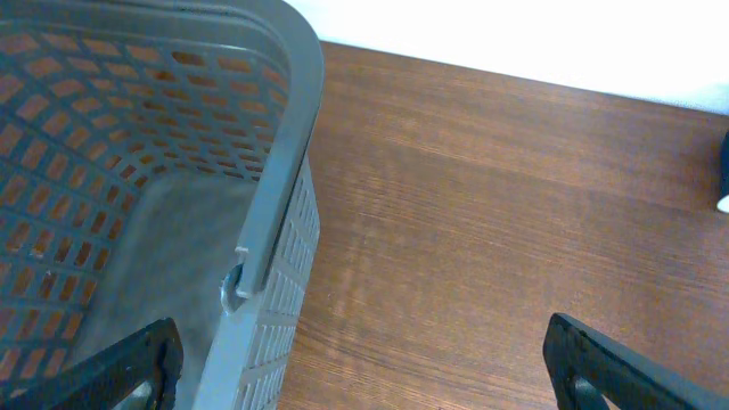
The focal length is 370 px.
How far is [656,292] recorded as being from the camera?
0.41 meters

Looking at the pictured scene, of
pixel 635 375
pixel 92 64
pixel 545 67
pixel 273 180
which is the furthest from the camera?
pixel 545 67

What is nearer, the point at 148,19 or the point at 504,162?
the point at 148,19

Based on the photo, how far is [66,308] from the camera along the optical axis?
0.38m

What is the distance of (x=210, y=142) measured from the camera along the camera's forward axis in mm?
388

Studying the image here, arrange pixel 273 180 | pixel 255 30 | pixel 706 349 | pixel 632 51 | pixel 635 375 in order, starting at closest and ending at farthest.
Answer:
pixel 635 375 < pixel 273 180 < pixel 255 30 < pixel 706 349 < pixel 632 51

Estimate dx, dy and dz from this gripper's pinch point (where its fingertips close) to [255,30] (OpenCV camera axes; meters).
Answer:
(-0.066, -0.139, 0.126)

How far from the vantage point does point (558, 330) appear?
88 millimetres

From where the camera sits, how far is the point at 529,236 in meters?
0.45

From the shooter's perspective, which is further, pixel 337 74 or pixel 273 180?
pixel 337 74

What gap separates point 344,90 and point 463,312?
13.50 inches

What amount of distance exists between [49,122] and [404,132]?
1.248 feet

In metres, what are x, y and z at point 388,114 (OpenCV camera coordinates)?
(0.031, -0.128, 0.519)

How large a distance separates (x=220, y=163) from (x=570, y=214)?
426 mm

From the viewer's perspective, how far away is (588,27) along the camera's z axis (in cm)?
43.2

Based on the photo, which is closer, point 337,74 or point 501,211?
point 501,211

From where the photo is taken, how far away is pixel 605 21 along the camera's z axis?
0.42m

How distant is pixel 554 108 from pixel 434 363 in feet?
1.21

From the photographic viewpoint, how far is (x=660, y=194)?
17.77 inches

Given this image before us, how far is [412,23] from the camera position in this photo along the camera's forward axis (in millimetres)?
500

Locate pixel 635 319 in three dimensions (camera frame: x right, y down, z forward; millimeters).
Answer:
(297, 126, 405)

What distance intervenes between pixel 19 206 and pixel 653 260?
2.099 feet

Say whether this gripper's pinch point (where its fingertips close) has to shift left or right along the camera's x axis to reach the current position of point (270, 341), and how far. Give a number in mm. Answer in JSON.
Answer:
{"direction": "left", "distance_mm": 69}

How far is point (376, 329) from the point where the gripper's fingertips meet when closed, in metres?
0.34

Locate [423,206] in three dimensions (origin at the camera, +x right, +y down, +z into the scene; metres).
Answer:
(0.071, 0.001, 0.468)

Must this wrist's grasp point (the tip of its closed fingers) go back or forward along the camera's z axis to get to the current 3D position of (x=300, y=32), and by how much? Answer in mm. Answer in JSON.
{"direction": "forward", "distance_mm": 110}

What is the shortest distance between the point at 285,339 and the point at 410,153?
0.28 m
